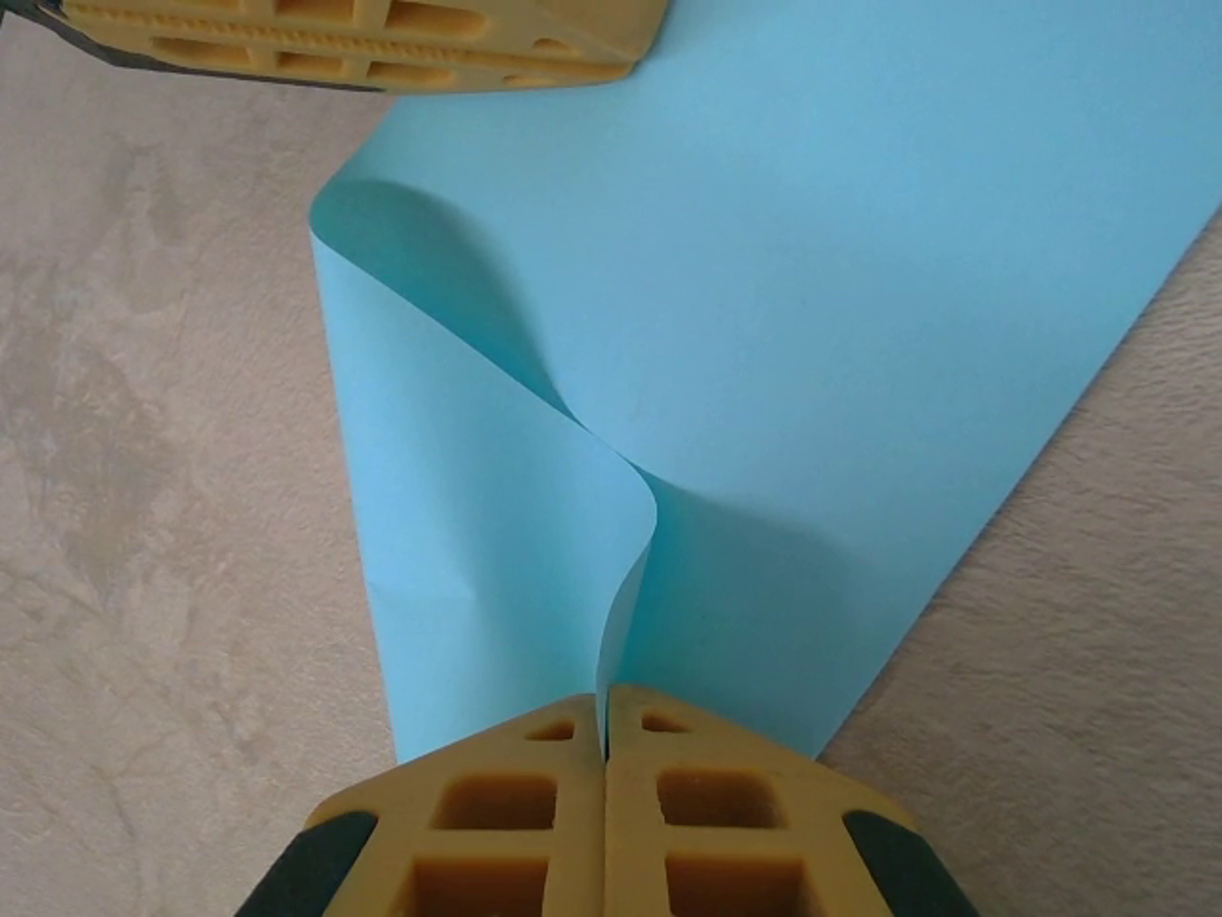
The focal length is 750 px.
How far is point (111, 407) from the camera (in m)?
0.152
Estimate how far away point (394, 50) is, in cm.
8.3
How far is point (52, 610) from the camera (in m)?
0.161
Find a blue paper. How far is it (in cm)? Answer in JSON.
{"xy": [821, 266], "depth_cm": 8.5}
